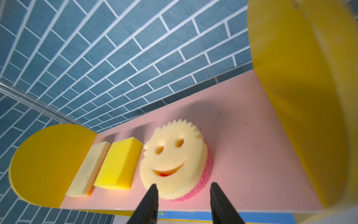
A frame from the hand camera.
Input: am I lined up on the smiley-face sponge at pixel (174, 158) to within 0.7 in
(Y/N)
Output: N
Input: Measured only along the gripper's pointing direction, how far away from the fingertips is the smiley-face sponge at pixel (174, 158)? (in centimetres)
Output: Still 6.1 cm.
